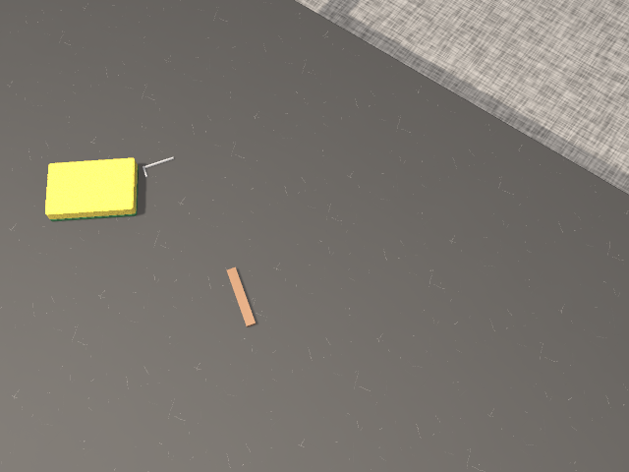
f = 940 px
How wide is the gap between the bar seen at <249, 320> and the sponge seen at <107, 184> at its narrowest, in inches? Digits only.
5.7
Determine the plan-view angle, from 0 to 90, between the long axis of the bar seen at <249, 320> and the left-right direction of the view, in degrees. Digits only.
70
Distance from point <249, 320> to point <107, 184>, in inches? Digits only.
10.2
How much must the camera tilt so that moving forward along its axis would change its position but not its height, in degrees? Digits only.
67
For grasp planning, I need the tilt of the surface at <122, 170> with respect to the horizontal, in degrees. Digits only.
0
